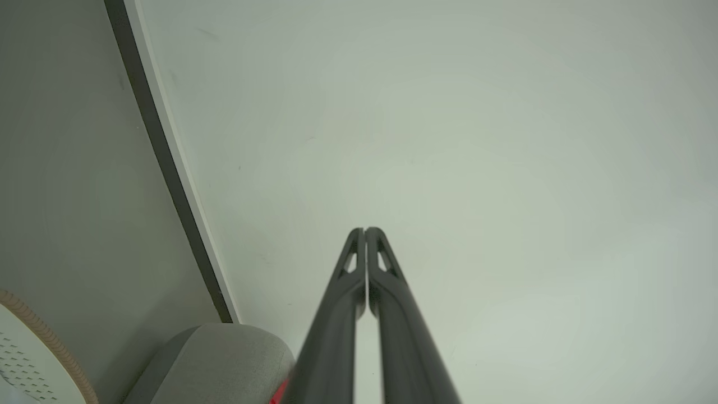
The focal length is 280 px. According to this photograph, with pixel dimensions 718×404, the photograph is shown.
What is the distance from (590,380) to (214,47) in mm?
1683

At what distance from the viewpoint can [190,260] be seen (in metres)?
0.777

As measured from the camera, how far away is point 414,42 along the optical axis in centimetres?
51.1

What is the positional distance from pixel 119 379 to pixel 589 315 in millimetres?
1302

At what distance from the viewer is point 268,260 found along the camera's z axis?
0.795m

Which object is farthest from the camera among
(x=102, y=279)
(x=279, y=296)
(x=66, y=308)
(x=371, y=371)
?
(x=371, y=371)

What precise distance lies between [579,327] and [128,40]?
1465 millimetres

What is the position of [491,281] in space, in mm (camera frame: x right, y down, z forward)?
(389, 197, 807)

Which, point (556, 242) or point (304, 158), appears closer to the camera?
point (304, 158)

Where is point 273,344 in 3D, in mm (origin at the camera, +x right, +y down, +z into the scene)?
(-211, 316, 659)

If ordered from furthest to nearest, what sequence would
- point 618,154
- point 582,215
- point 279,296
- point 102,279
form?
point 279,296
point 582,215
point 618,154
point 102,279

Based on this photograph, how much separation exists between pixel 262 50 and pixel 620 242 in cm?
100.0

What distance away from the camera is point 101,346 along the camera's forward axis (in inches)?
19.72

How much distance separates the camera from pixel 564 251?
739 mm

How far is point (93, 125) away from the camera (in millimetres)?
482

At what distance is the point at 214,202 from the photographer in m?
0.701

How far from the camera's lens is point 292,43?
515 mm

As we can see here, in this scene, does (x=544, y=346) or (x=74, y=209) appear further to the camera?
(x=544, y=346)

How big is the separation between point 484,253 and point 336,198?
43.9 cm

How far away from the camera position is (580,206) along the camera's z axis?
0.667 metres

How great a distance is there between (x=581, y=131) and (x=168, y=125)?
90.8 cm

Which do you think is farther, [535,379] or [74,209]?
[535,379]

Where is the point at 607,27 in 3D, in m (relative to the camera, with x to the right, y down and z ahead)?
(0.462, -0.352, 0.477)
